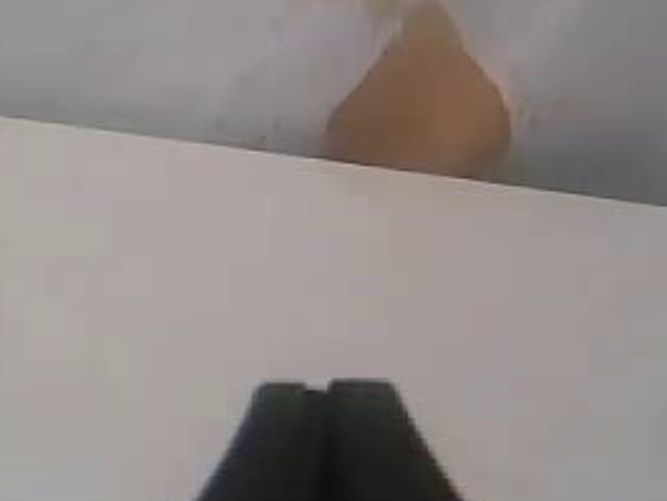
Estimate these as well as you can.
The point at (54, 265) nearer to the lens than the point at (602, 3)? Yes or no?
Answer: yes
How far into the scene is the point at (217, 49), counting from the camera? [centimeters]
Answer: Roughly 62.5 centimeters.
Along the viewing direction, how far away is the point at (640, 378)? [centimeters]
Answer: Estimated at 51.4 centimeters.
What's the distance to the point at (466, 74) from the camera position? [centimeters]
Answer: Depth: 63.5 centimeters.
Looking at this photo, what's the depth of the point at (139, 237)? [centimeters]
Answer: About 54.5 centimeters from the camera.
If I'm looking through this camera, how far away is the point at (273, 255)? [centimeters]
Answer: About 55.0 centimeters from the camera.
